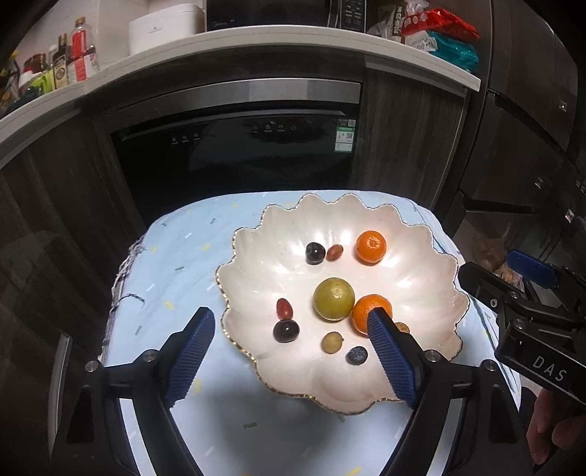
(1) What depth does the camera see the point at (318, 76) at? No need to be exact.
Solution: 38 cm
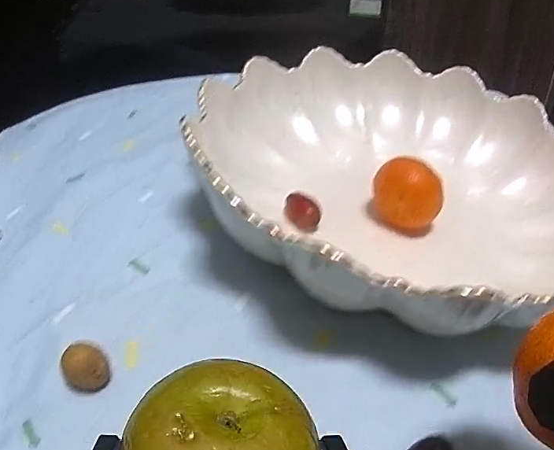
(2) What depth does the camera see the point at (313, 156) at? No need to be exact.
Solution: 36 cm
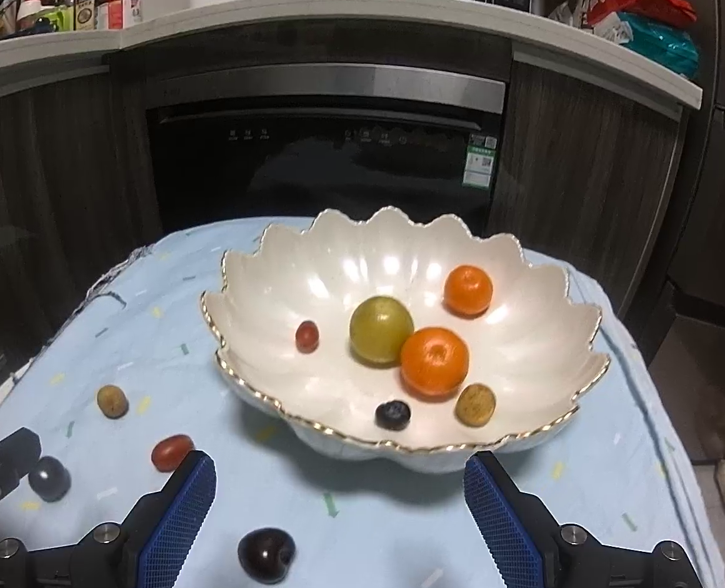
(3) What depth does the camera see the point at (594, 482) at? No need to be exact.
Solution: 20 cm
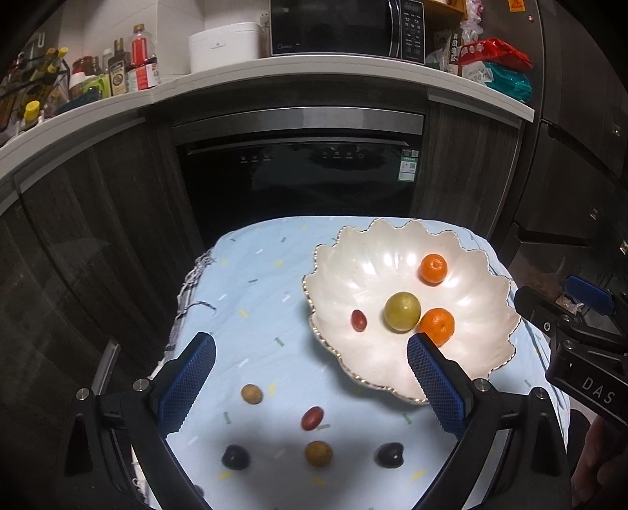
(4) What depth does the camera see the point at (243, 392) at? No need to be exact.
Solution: 22 cm
